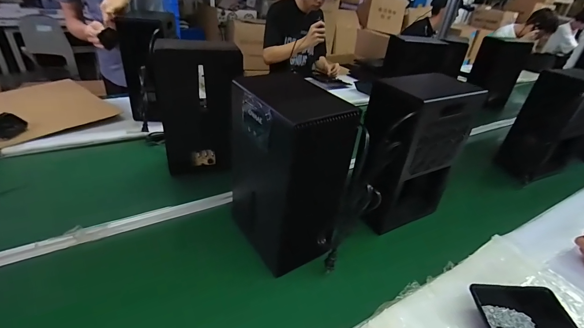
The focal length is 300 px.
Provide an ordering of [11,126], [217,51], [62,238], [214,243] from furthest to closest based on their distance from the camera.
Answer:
[11,126]
[214,243]
[217,51]
[62,238]

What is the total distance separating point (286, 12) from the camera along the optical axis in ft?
5.510

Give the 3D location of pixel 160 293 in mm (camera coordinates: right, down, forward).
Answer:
(-315, 310, 729)

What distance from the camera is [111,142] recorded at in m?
0.939

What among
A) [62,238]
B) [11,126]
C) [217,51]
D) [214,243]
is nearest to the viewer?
[62,238]

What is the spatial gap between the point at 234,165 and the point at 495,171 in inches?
41.46

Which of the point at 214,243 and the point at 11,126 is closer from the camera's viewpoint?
the point at 214,243

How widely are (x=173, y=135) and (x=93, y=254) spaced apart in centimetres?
33.6

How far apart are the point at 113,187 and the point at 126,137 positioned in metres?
0.164

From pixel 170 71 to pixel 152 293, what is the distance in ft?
1.749

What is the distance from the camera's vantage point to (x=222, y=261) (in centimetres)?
79.9

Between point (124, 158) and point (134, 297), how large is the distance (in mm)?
438

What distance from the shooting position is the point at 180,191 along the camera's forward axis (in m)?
0.994

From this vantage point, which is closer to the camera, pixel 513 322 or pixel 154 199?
pixel 513 322

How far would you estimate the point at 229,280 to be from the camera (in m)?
0.785

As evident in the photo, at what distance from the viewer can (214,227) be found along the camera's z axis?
819 millimetres

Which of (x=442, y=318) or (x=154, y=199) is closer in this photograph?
(x=442, y=318)

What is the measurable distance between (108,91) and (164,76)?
83.9 centimetres

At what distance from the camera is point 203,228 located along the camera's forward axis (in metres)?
0.808

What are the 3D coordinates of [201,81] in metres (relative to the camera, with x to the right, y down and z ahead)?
(-0.226, -0.207, 0.761)

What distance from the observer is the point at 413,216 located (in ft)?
2.486

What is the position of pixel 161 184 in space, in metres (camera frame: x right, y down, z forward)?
(-0.430, 0.067, 1.000)

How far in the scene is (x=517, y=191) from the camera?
1.157 metres
